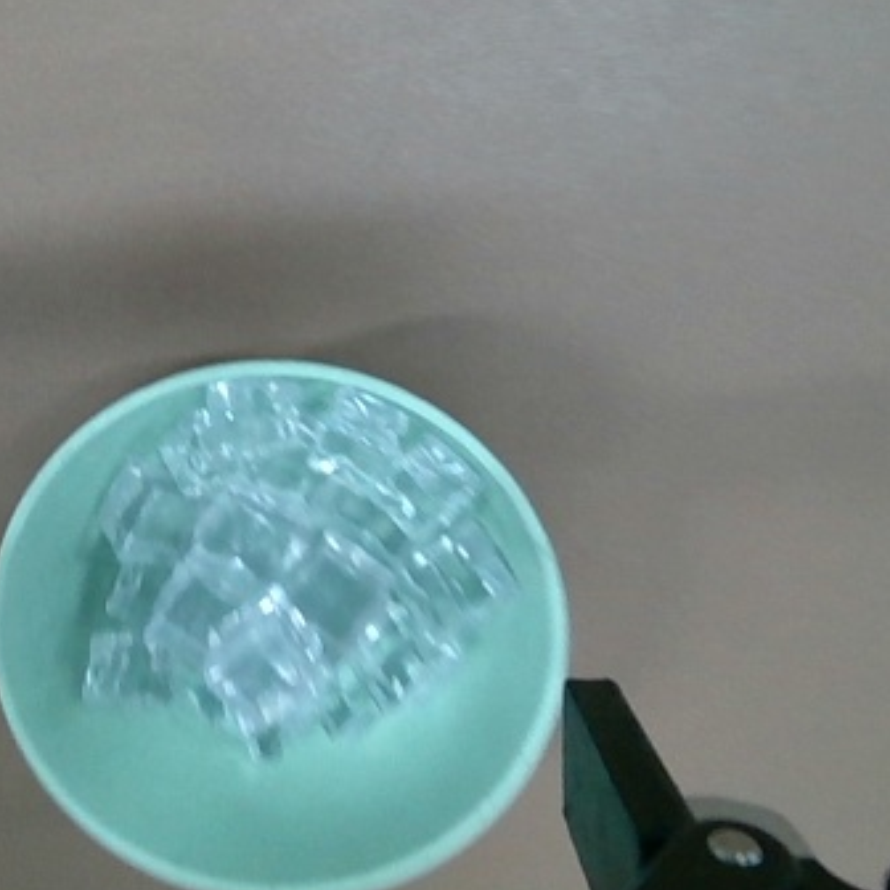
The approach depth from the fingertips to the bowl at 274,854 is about 83 mm.
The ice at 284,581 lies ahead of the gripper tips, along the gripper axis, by 96 mm.
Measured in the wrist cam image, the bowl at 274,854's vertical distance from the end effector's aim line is 82 mm down.
